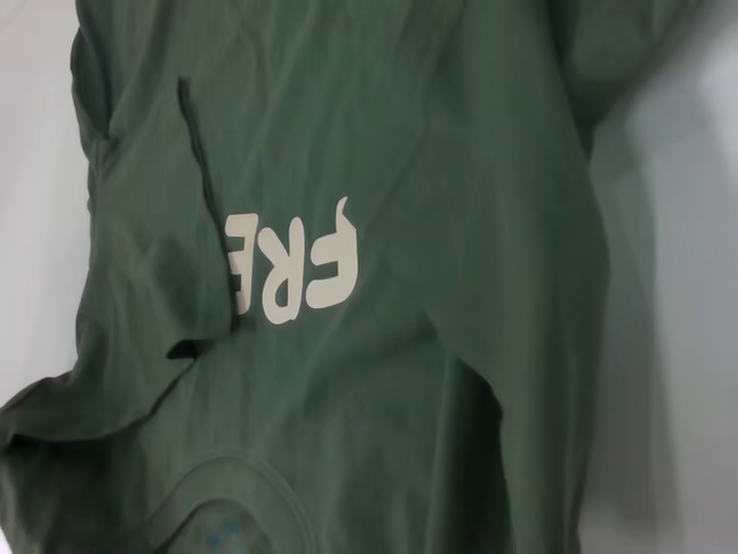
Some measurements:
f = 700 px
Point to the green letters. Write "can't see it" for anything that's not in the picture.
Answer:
can't see it
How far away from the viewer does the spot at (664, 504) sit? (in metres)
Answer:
The spot at (664, 504) sits about 0.204 m away.
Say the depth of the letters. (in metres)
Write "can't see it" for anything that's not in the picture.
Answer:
0.334 m or so.
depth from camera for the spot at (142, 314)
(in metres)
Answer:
Around 0.428 m.
